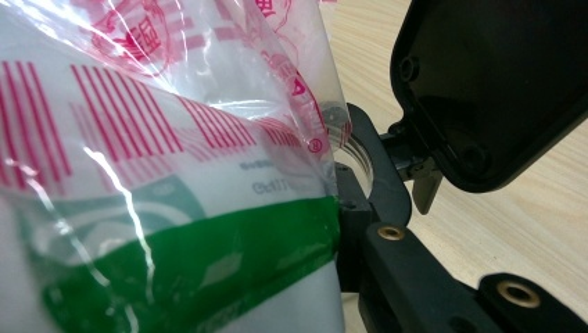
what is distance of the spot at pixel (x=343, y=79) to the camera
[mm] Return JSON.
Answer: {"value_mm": 282}
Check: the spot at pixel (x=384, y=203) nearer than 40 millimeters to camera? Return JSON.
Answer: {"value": false}
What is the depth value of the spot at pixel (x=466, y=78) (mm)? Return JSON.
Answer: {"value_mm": 98}
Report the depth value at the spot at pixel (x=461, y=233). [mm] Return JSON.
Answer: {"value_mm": 187}
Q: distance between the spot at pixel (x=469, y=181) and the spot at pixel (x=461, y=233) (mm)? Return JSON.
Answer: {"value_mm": 107}
